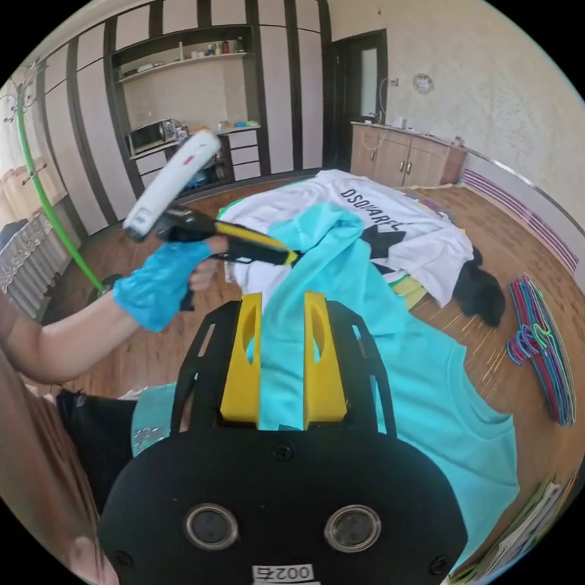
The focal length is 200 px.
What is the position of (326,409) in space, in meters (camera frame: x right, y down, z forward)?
(0.012, 0.039, 0.060)

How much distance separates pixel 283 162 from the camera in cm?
280.3

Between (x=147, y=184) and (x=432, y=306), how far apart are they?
3316 millimetres

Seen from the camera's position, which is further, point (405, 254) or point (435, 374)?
point (405, 254)

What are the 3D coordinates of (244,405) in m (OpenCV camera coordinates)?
(-0.016, 0.038, 0.060)

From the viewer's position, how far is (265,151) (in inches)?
101.40

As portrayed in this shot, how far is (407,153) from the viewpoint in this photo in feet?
4.931

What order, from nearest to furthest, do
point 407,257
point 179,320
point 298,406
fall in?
point 298,406, point 407,257, point 179,320

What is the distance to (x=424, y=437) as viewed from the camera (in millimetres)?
237

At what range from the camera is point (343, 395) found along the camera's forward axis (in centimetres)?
6.4

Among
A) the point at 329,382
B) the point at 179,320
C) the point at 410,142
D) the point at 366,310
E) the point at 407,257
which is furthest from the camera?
the point at 410,142

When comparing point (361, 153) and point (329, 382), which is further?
point (361, 153)

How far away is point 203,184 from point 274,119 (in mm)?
1474

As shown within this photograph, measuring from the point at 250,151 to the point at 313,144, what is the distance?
1054mm

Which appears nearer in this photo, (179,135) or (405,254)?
(405,254)

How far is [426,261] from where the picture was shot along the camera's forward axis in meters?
0.430

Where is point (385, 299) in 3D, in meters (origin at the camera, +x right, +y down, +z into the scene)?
(0.186, 0.014, 0.376)

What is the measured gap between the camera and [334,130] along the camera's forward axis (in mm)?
2612

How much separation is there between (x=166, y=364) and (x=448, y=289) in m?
1.337

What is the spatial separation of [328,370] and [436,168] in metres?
2.141

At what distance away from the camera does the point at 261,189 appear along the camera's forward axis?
268.2 cm

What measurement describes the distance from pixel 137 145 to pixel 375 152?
10.180 ft

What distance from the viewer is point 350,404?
0.202 feet
